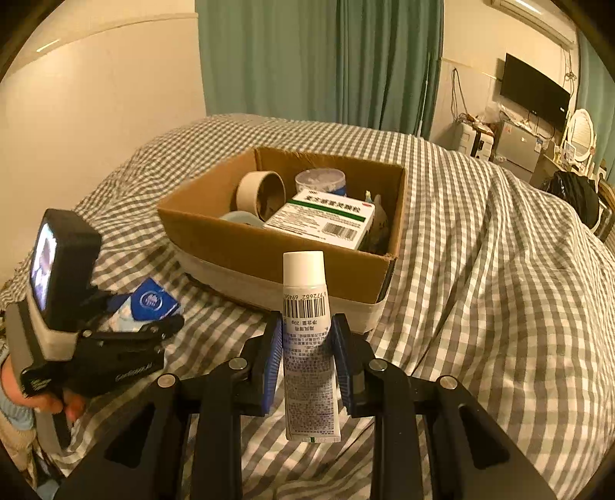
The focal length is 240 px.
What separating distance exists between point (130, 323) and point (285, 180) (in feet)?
0.890

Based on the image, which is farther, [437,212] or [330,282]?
[437,212]

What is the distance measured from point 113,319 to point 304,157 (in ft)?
0.989

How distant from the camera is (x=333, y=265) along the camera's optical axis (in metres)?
0.152

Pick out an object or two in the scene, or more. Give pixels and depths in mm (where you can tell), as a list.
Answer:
- tape roll [261,192]
- tissue pack [148,304]: 190 mm
- black bag [577,196]
- TV [534,92]
- white tube [308,346]: 106 mm
- white tub [320,181]: 267 mm

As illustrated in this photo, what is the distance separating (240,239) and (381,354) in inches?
6.27

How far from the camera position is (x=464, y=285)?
0.230 metres

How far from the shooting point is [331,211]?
20.3 cm

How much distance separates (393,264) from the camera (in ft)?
0.463

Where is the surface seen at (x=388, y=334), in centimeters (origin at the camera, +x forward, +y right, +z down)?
(21.4, 7.9, 7.5)

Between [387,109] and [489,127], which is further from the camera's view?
[387,109]

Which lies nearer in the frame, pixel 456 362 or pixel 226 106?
pixel 456 362

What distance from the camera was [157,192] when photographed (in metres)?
0.425

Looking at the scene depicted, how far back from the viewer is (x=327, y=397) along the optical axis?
10.2cm

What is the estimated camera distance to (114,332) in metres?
0.129

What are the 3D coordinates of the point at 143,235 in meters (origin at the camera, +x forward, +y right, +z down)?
(0.296, -0.249, -0.034)

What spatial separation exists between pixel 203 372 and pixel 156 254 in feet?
0.586

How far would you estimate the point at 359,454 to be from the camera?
0.137 m
